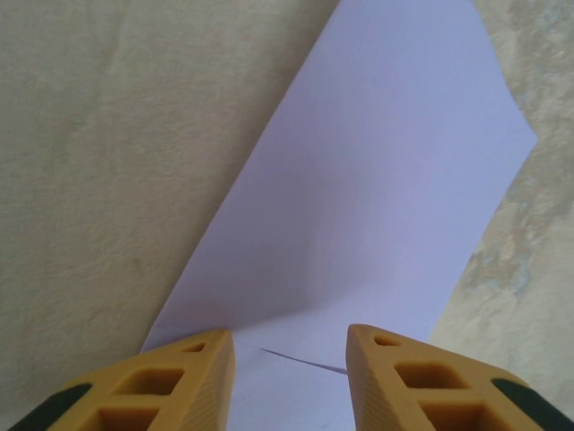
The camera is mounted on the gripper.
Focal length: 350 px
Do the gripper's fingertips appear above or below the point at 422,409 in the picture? Above
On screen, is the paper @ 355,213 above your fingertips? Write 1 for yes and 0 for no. 1
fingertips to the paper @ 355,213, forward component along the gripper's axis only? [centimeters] About 2.3 cm
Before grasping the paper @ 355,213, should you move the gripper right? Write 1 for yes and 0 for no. 1
